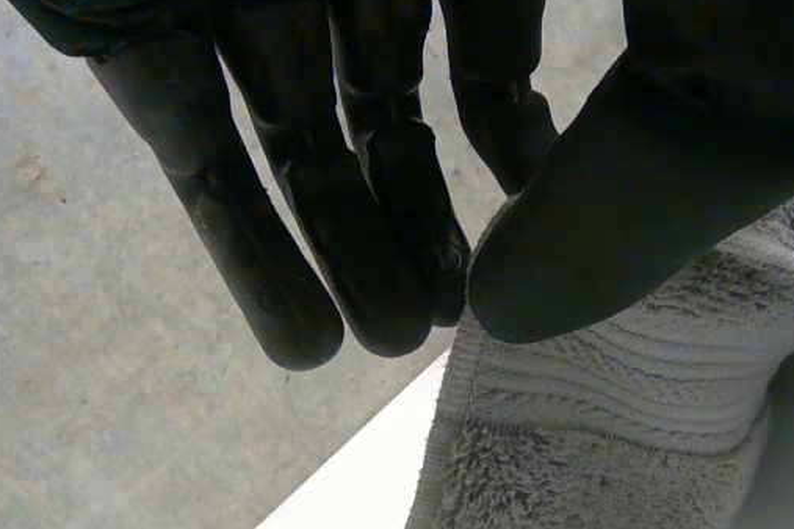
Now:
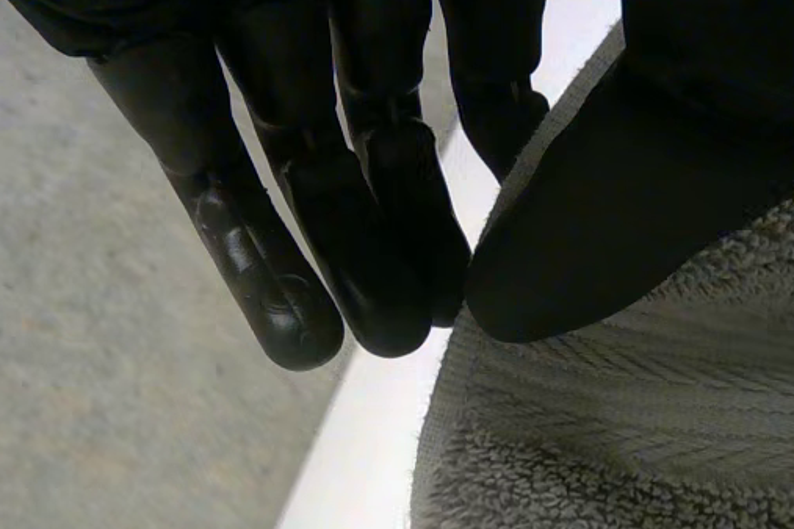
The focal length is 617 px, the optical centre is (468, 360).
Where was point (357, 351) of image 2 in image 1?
[388, 404]
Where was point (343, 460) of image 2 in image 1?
[341, 478]
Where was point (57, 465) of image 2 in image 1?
[150, 398]
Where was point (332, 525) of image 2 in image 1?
[312, 519]
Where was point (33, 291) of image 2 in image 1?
[191, 277]
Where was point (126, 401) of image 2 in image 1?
[214, 373]
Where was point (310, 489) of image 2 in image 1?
[310, 490]
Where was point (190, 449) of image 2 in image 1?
[240, 425]
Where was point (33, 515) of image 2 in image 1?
[120, 425]
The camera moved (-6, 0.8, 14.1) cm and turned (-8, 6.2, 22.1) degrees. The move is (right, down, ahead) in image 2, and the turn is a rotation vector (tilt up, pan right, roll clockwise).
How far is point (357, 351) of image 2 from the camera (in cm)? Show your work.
Match in image 1: (388, 404)
Lens distortion: small
Without the rotation = (388, 404) rotated by (8, -6.2, -22.1) degrees = (327, 360)
Disparity in x = 327 − 357 = -30 px
Pixels from centre = 327 − 468 = -141 px
Depth = (focal length × move right − pixels from centre × move ahead) ÷ disparity = (617 × (-6) − (-141) × 14.1) ÷ (-30) = (-3702 − (-1988.1)) ÷ (-30) = -1713.9 ÷ (-30) = 57.1 cm
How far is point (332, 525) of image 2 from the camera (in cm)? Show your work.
Match in image 1: (312, 519)
Lens distortion: small
Without the rotation = (312, 519) rotated by (8, -6.2, -22.1) degrees = (302, 494)
Disparity in y = 494 − 525 = -31 px
Pixels from centre = 494 − 360 = 134 px
Depth = (focal length × move down − pixels from centre × move ahead) ÷ disparity = (617 × 0.8 − 134 × 14.1) ÷ (-31) = (493.6 − 1889.4) ÷ (-31) = -1395.8 ÷ (-31) = 45.0 cm
